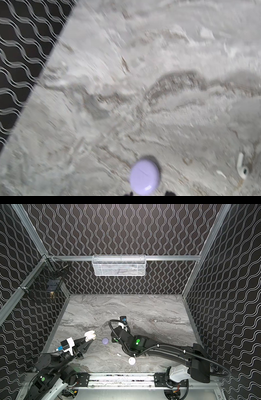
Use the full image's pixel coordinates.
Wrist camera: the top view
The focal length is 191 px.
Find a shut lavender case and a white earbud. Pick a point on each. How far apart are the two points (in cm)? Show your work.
Shut lavender case: at (145, 178), depth ≈ 29.2 cm
White earbud: at (241, 168), depth ≈ 26.2 cm
Offset across the image ≈ 13.5 cm
Depth offset = 29.2 - 26.2 = 3.0 cm
Distance = √(offset across the image² + depth offset²) = √(13.5² + 3.0²) = 13.8 cm
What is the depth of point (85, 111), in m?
0.428
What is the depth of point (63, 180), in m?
0.376
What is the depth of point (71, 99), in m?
0.463
